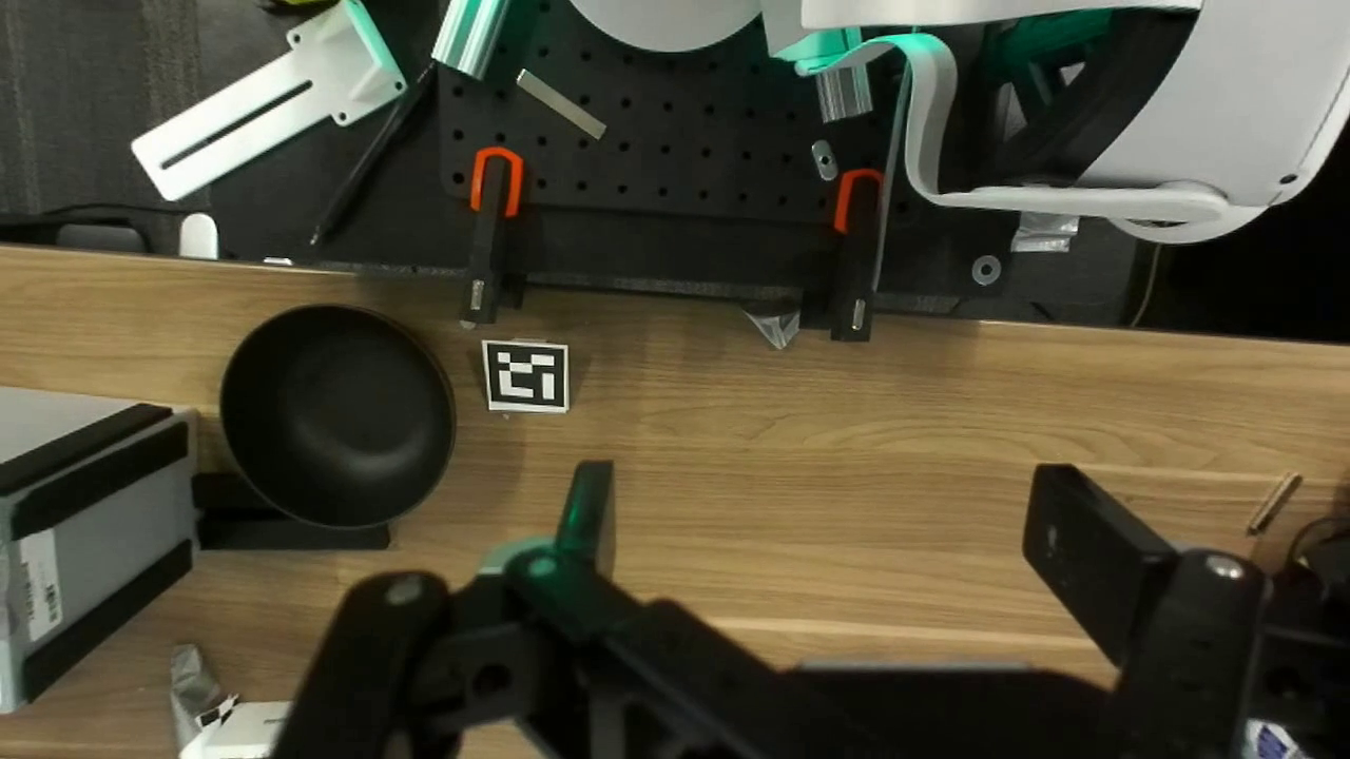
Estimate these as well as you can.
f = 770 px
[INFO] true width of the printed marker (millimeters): 66
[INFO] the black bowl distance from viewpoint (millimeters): 628
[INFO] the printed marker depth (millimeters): 615
